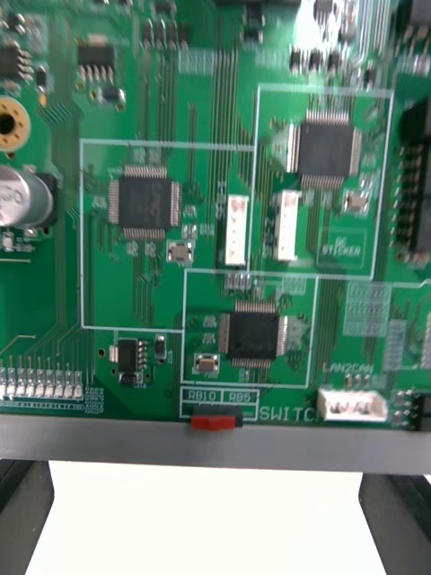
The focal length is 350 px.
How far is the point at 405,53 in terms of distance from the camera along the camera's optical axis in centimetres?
6.2

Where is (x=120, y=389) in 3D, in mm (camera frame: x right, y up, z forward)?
(-19, -21, 73)

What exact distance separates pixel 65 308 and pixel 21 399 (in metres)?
0.022

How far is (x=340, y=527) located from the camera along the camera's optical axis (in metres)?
0.239

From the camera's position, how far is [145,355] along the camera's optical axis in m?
0.072

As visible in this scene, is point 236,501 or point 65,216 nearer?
point 65,216

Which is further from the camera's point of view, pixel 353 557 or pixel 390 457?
pixel 353 557

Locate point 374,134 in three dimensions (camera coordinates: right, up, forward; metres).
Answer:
(0.030, 0.028, 0.065)

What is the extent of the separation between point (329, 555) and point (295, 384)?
0.799 feet

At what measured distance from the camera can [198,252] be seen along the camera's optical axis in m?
0.068

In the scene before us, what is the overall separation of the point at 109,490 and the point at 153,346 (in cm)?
21.5

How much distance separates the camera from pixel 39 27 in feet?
0.203

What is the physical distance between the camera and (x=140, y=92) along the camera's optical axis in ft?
0.209

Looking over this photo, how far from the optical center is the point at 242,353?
0.232 ft

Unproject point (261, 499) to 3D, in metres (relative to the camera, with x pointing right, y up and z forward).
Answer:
(0.035, -0.142, 0.237)

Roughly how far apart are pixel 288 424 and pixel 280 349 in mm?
17

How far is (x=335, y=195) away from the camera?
6.7 centimetres

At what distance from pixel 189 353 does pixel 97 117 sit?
48 mm

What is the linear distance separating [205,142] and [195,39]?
18 millimetres

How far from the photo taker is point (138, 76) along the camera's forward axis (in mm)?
63

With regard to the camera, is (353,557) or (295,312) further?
(353,557)
